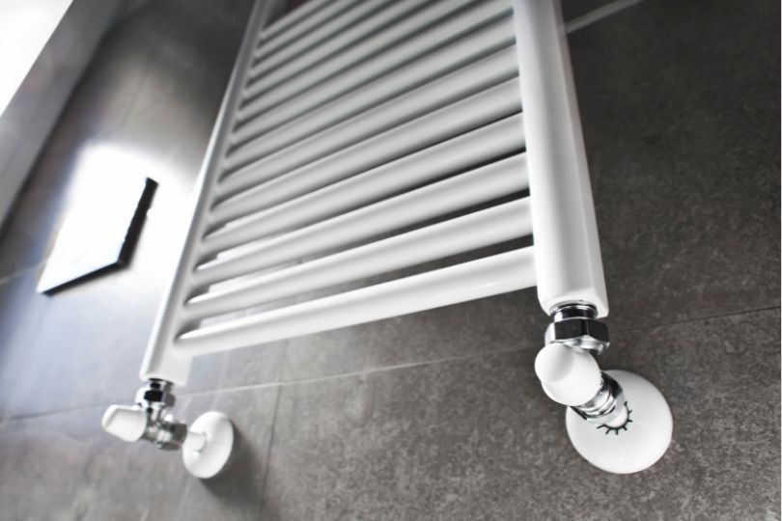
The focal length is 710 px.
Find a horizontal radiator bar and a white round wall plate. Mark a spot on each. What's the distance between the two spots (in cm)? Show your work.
Horizontal radiator bar: at (371, 303), depth ≈ 49.6 cm
White round wall plate: at (628, 435), depth ≈ 44.8 cm
Offset in the image plane ≈ 18.4 cm
Depth offset = 49.6 − 44.8 = 4.8 cm
Total distance = √(offset in the image plane² + depth offset²) = √(18.4² + 4.8²) = 19.0 cm
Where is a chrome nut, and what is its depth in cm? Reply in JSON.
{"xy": [579, 334], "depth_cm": 41.0}
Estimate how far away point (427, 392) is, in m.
0.562
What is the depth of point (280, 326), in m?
0.547
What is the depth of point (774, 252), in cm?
46.5
